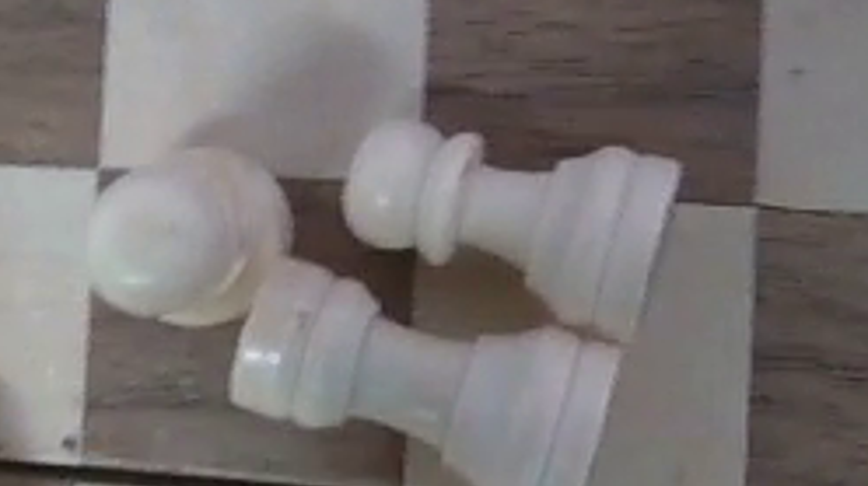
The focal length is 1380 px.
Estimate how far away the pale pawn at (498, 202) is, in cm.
11.7
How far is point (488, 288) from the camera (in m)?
0.13
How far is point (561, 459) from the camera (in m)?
0.11
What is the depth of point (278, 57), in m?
0.13
